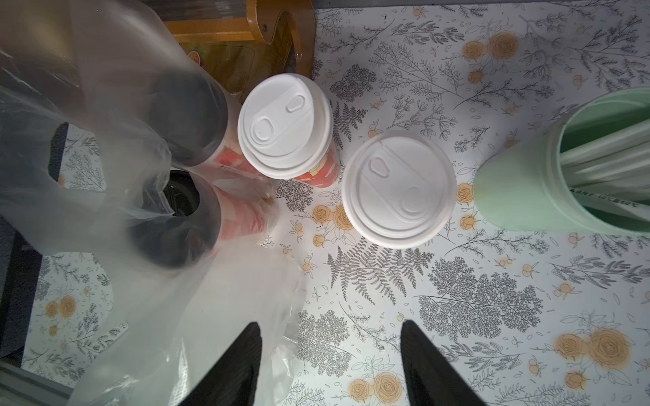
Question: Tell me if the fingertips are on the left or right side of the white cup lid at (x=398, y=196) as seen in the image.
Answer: left

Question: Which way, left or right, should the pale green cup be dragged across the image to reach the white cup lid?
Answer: left

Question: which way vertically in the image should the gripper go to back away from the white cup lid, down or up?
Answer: down

